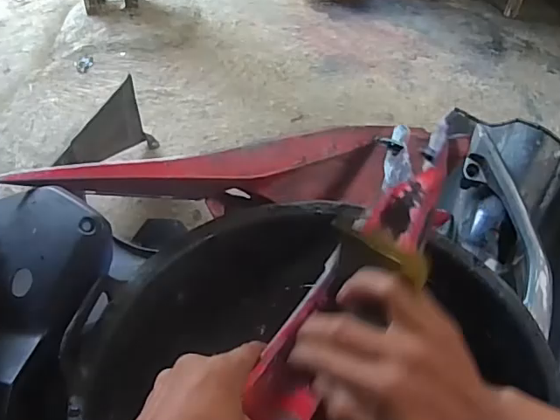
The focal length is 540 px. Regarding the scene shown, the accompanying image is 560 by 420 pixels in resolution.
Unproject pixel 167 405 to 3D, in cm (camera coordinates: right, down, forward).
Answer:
(-6.6, 11.4, 29.6)

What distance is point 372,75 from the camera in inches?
48.22

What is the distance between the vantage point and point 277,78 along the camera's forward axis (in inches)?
47.25

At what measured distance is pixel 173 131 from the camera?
3.451ft

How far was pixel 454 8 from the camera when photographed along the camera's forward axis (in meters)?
1.475

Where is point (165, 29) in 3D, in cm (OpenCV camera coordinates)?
(-28.3, -46.0, 128.3)

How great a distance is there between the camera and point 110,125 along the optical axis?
846mm

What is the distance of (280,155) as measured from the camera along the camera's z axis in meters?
0.616

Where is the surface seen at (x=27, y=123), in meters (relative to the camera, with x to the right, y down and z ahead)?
(-0.548, -0.200, 1.079)

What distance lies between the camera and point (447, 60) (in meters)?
1.290

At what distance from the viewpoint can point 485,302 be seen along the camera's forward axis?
1.781 feet

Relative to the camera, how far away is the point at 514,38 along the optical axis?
1.396m
